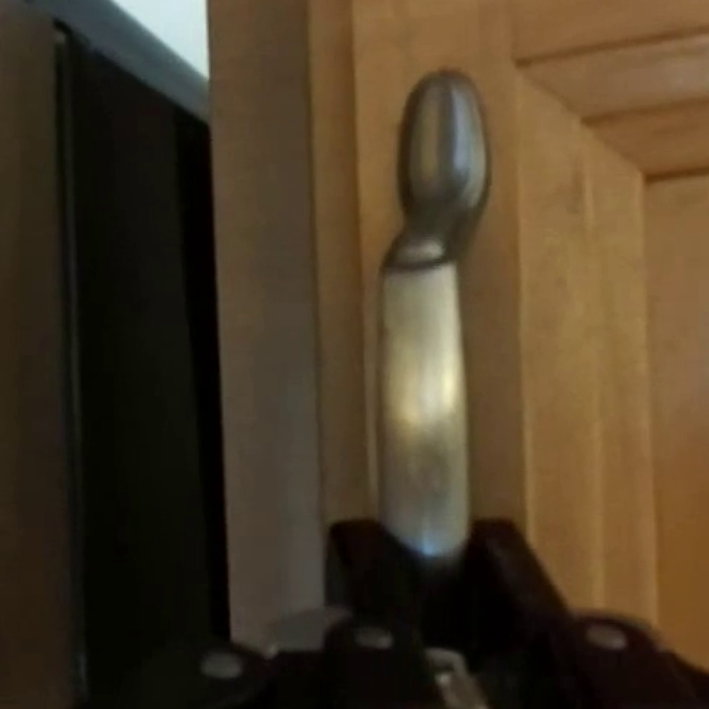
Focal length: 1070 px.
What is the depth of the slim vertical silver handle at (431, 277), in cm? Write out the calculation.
Physical size ~ 7.6 cm
Edge pixels: (416, 554), (443, 71)
Size in the image = sqrt((443 - 416)**2 + (554 - 71)**2) = 484 px
Depth = focal length * physical size / size in the image = 1070 * 7.6 / 484 = 16.8 cm
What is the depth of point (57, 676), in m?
0.184
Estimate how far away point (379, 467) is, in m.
0.167
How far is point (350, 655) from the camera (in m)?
0.123
